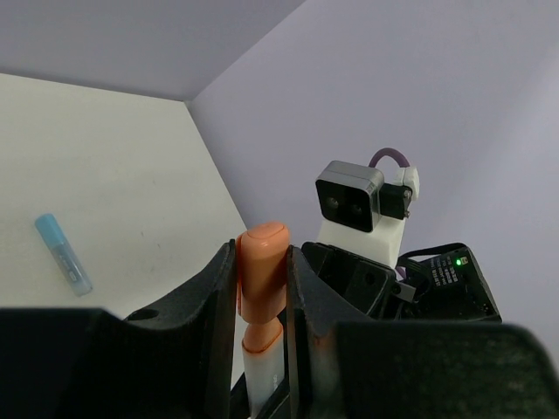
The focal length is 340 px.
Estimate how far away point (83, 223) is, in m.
0.508
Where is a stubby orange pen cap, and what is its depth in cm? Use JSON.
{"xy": [262, 272], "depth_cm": 13.6}
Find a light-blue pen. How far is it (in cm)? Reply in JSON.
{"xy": [63, 253], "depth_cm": 45.2}
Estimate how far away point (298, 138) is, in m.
0.779
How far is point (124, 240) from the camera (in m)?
0.551
